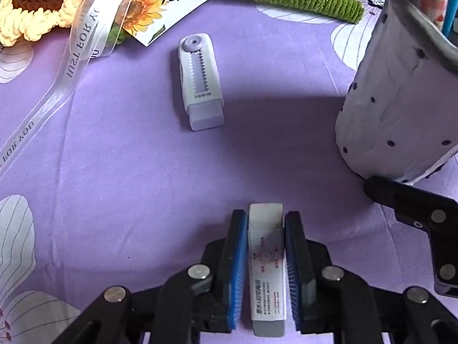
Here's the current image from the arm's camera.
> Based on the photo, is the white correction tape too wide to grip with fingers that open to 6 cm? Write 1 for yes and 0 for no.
0
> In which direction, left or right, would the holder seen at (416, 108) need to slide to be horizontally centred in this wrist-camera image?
left
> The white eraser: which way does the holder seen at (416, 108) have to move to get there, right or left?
left
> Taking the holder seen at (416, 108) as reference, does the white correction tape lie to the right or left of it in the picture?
left
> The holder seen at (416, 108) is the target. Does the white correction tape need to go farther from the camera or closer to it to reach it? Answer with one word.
closer
